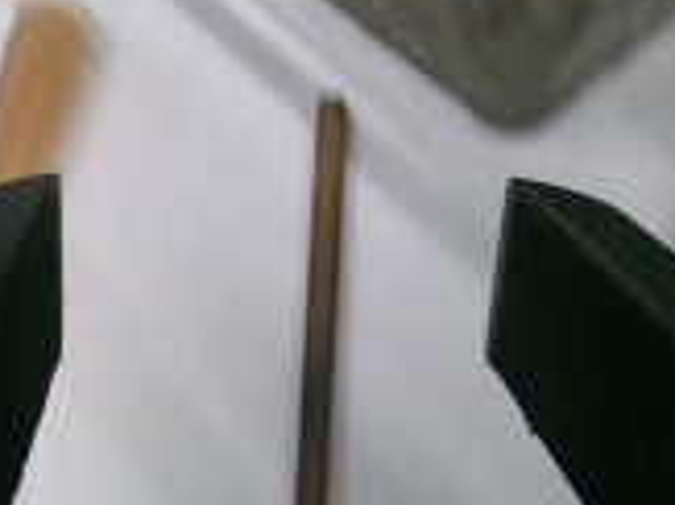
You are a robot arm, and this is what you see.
the chopstick at pixel (320, 362) range from camera (meters)	0.19
farther object (the point at (113, 469) | the point at (515, 337))	point at (113, 469)
line length the point at (515, 337) to the chopstick at pixel (320, 362) (meters)	0.08
d(the point at (213, 279), the point at (113, 469)) (meters)	0.05
3D distance between the point at (246, 254) and the point at (428, 217) (meters)	0.04
the point at (246, 254) z distance from camera (meters)	0.20
the point at (428, 217) distance to camera (meters)	0.20
